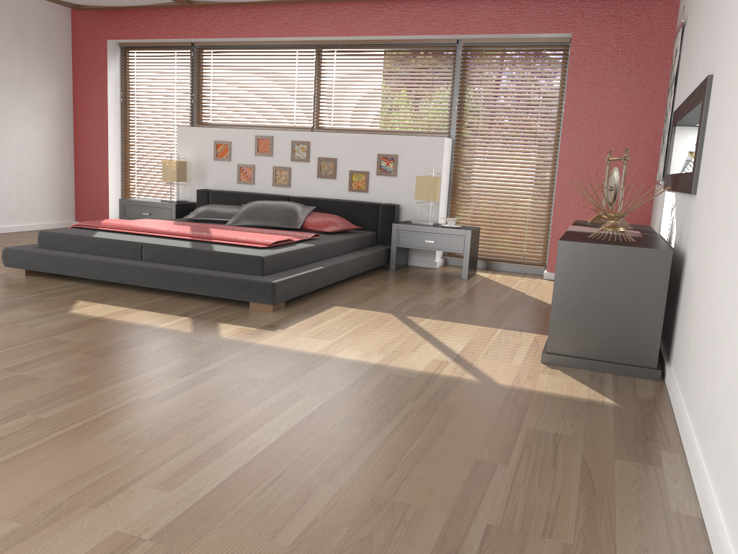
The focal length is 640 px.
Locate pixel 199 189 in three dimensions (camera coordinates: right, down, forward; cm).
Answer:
(-174, -90, 657)

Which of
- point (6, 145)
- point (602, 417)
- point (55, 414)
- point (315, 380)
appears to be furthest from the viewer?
point (6, 145)

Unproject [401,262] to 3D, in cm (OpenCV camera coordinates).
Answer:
(29, -13, 580)

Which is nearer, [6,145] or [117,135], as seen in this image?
[6,145]

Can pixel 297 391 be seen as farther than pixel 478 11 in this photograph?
No

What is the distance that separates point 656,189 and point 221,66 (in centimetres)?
447

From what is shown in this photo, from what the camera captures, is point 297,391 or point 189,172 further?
point 189,172

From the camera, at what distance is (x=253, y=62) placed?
6643mm

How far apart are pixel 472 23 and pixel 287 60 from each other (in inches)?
78.0

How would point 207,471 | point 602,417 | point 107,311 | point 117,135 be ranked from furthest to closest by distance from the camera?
1. point 117,135
2. point 107,311
3. point 602,417
4. point 207,471

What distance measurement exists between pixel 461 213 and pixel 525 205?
0.59 metres

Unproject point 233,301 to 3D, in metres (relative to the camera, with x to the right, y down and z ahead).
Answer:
(-0.86, 0.16, 4.08)

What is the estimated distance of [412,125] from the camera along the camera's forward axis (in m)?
6.16

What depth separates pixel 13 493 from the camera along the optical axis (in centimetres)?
168

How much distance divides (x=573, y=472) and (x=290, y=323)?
1982 mm

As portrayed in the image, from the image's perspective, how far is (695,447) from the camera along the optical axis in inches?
81.7

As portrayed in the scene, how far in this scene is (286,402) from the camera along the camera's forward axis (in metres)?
2.42

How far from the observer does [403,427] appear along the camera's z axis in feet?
7.41

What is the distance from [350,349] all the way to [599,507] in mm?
1599

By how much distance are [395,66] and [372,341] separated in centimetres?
365

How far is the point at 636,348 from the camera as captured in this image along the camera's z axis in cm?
299

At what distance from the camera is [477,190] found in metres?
6.01

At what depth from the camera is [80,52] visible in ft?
23.5
